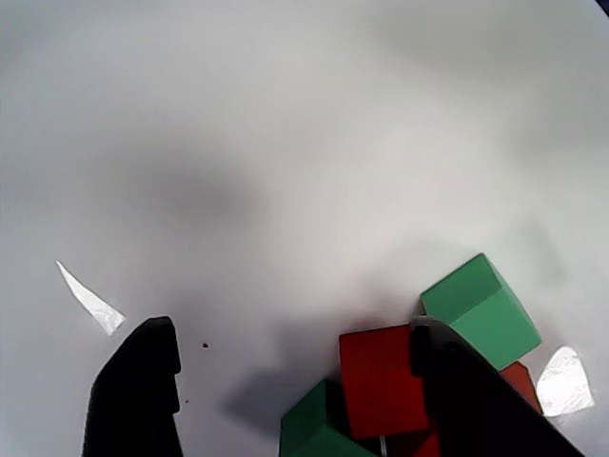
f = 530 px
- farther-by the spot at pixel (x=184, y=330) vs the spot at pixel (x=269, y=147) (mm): 23
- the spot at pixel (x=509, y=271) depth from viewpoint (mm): 147
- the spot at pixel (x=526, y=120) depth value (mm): 130
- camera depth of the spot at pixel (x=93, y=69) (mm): 126
